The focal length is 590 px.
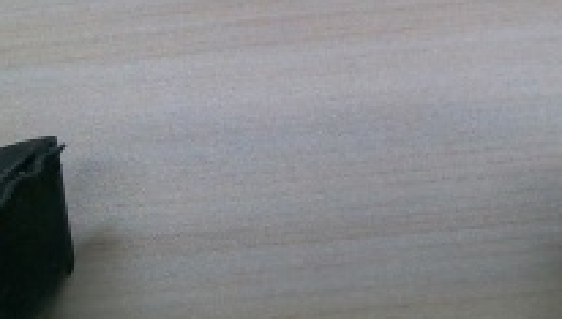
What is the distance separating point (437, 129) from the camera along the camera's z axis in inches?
4.29

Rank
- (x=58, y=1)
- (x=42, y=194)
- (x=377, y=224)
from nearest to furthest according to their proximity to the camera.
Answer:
(x=42, y=194), (x=377, y=224), (x=58, y=1)

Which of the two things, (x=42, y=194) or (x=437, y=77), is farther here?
(x=437, y=77)

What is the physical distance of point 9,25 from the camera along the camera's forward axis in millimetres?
120

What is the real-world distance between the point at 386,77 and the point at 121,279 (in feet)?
0.199

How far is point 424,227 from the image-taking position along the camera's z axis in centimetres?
10.1

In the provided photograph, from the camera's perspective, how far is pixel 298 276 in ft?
0.322

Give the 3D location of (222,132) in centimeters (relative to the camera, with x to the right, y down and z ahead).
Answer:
(-1.1, -0.5, 10.9)

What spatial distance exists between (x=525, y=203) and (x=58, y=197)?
7.7 cm

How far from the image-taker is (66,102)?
11.2cm

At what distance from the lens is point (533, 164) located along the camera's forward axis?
0.348 feet

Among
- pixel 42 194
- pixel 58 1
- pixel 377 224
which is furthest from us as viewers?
pixel 58 1

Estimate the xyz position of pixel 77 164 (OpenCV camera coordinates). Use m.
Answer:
(-0.037, 0.001, 0.107)

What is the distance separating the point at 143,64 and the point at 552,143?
79mm

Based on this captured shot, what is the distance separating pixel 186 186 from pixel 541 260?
0.202ft

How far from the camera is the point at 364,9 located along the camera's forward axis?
121 mm

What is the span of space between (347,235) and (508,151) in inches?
1.34

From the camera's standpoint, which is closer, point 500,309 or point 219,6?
point 500,309

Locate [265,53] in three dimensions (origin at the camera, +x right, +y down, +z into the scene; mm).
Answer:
(-3, -21, 116)

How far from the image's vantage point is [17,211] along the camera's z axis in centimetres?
7.4

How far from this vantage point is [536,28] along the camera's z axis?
11.8 centimetres

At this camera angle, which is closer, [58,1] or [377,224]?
[377,224]
